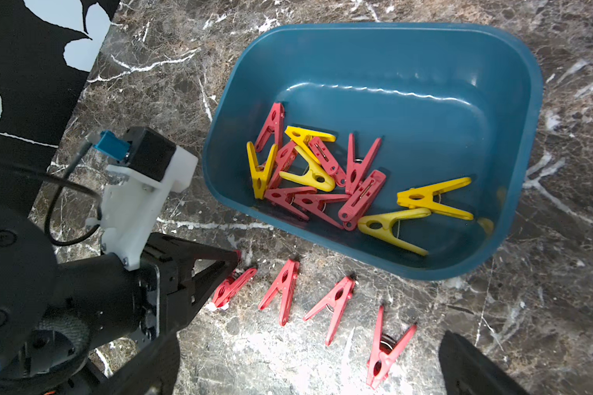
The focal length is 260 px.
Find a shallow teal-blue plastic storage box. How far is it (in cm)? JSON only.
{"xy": [439, 88], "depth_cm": 23.1}
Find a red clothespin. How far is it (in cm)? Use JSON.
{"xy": [387, 350], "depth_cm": 20.7}
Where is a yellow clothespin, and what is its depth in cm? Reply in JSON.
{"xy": [385, 219], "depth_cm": 21.9}
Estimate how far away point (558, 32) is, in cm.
21.5
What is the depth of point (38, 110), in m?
0.51
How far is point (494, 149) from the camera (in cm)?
20.2
